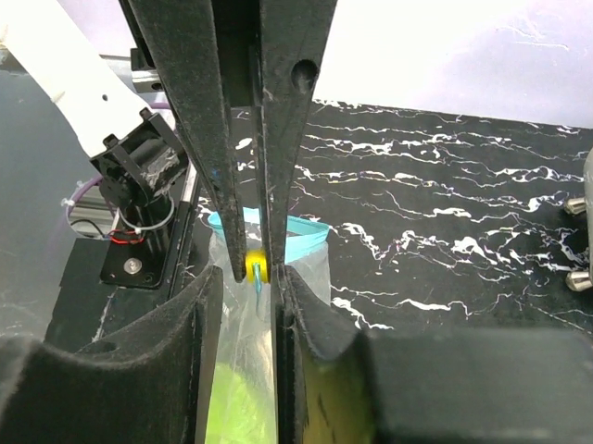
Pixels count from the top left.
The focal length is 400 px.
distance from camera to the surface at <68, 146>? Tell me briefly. 53.9 cm or so.
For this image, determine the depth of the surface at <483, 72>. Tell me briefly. It's roughly 65.9 cm from the lens.
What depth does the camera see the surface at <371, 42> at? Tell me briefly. Depth: 62.5 cm.
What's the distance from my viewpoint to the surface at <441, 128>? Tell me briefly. Its depth is about 65.6 cm.
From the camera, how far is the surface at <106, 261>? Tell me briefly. The depth is 44.8 cm.
